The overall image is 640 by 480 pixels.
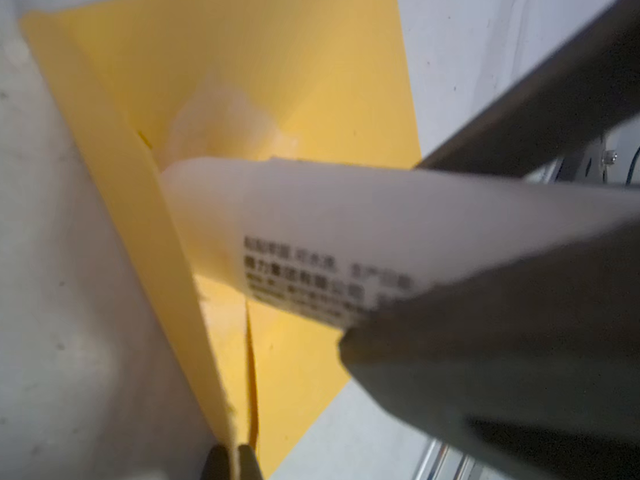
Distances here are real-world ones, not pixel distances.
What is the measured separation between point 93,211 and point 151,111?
0.071 ft

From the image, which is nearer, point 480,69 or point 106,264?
point 106,264

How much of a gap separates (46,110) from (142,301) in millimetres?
38

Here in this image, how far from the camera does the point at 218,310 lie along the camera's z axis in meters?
0.089

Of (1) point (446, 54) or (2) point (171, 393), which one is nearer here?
(2) point (171, 393)

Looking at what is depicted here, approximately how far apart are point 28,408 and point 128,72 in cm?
6.0

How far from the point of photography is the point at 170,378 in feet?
0.268

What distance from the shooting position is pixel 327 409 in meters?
0.128

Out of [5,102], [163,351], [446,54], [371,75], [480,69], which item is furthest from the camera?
[480,69]

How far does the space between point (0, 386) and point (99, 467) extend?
0.088ft

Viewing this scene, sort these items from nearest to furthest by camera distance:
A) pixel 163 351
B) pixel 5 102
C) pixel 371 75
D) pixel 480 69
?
1. pixel 5 102
2. pixel 163 351
3. pixel 371 75
4. pixel 480 69

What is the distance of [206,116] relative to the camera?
0.082 metres

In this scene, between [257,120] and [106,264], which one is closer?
[106,264]

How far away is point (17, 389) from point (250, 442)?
0.061m

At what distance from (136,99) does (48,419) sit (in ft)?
0.193

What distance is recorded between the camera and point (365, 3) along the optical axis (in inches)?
4.75

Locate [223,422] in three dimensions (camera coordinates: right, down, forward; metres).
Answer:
(-0.023, 0.041, 0.088)

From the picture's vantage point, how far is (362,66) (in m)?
0.123

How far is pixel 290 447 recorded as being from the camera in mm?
115

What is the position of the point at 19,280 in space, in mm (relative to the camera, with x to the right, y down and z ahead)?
(-50, 6, 56)

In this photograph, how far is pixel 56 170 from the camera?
5.9cm

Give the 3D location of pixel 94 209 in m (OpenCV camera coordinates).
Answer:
(-0.042, -0.005, 0.065)

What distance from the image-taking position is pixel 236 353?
95 mm
